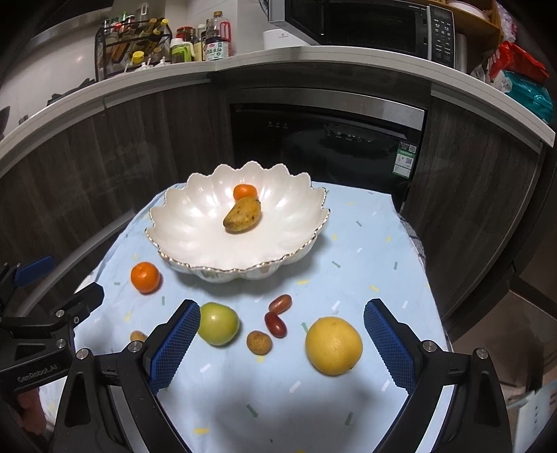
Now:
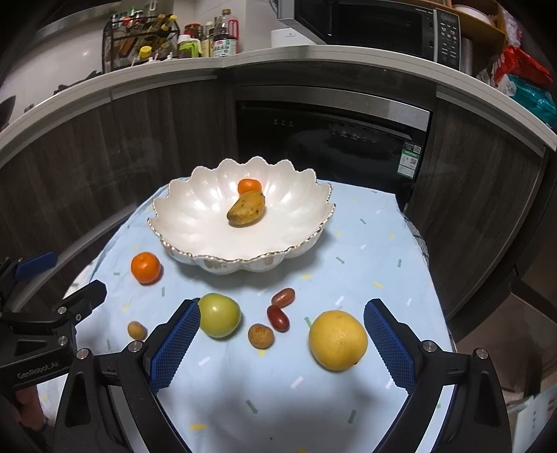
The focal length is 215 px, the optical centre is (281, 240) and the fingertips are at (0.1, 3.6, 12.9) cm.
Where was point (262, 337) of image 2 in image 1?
[260, 344]
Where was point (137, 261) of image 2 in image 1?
[136, 271]
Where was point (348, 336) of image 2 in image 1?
[343, 343]
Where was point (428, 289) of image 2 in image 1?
[424, 291]
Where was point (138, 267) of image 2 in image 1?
[137, 277]
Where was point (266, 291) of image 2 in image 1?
[263, 297]
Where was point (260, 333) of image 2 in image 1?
[258, 340]
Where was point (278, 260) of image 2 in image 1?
[274, 268]
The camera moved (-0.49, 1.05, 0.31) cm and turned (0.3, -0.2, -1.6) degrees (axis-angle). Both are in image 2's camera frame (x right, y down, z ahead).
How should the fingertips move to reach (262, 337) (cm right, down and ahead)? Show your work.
In image 1: (260, 344)
Lens distortion: small
With the camera's turn undone = (260, 344) rotated by (-0.3, 0.2, 1.6) degrees = (258, 345)
Shift in y = 345 - 337 = 8 px, too small to triangulate
Depth ~ 19.6 cm
Right of the camera ~ -1.9 cm
Down from the camera ~ 9.6 cm
Offset = (right, down, depth) - fingertips = (-1.9, 9.6, 19.6) - (0.1, 3.6, 12.9) = (-2.0, 6.0, 6.7) cm
If I closed now, would that point be between the fingertips? no
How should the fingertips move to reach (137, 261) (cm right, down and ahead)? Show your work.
In image 1: (136, 271)
Lens distortion: too large to triangulate
Depth ~ 24.5 cm
Right of the camera ~ -19.6 cm
Down from the camera ~ 2.9 cm
Offset = (right, down, depth) - fingertips = (-19.6, 2.9, 24.5) - (0.1, 3.6, 12.9) = (-19.7, -0.7, 11.6) cm
If I closed now, would that point be between the fingertips? no
